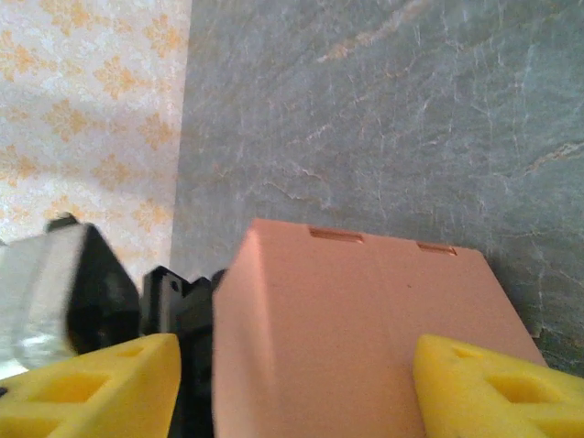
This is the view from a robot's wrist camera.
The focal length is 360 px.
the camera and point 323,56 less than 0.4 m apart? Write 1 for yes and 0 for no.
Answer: 1
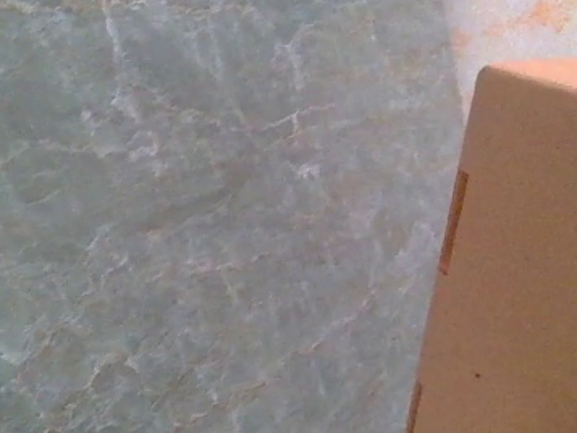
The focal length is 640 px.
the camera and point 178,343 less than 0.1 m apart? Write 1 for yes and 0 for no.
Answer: 0
